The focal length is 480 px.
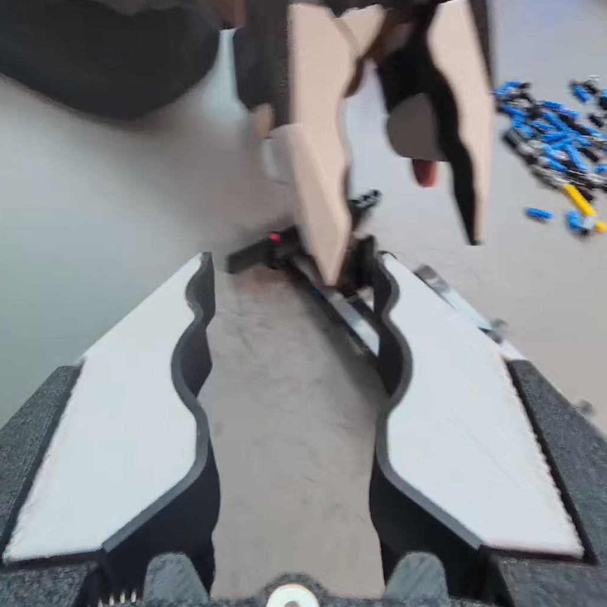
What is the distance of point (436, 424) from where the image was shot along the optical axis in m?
0.080

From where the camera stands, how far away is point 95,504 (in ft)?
0.218

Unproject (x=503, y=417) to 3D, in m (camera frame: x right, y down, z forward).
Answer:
(0.034, 0.020, 0.081)

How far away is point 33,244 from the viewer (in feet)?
0.763

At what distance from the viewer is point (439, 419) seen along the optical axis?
8.1cm

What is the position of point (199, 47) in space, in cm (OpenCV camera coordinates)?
(-6.6, -16.2, 30.5)

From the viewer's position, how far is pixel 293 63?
0.171m

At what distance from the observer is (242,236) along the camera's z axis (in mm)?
260

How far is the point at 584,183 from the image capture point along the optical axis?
0.333 metres

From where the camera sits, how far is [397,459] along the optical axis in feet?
0.242

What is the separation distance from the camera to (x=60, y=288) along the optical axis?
225mm
